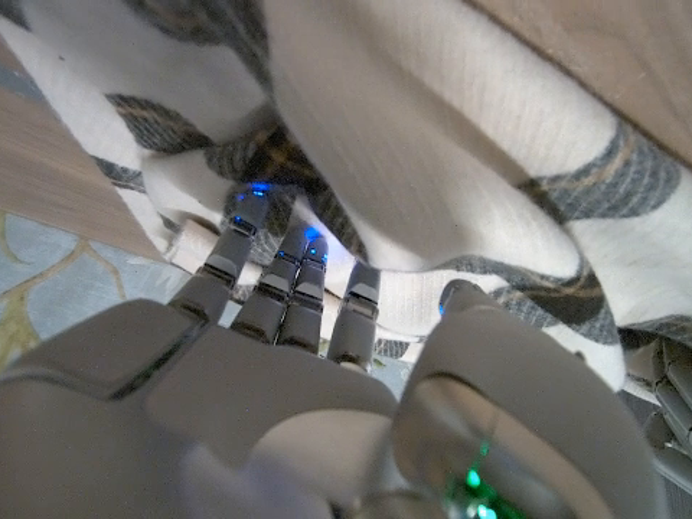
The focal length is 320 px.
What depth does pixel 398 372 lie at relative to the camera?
1.965 ft

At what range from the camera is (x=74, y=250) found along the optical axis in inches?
13.96

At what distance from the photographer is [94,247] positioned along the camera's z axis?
0.367 m

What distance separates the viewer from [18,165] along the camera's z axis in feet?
0.743

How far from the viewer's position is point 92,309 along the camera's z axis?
0.353 m

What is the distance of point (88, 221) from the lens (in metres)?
0.309

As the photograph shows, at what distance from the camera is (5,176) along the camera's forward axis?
24.6 centimetres

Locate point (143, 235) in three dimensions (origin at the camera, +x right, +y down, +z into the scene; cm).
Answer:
(-21.6, -2.3, 32.7)

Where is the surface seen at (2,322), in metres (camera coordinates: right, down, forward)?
(-0.358, 0.060, 0.306)

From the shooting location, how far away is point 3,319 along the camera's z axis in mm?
307

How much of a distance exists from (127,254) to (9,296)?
0.380 ft

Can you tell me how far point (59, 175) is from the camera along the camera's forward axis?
23.2 centimetres

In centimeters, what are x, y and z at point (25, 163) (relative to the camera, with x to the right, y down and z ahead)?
(-23.7, -6.6, 22.3)
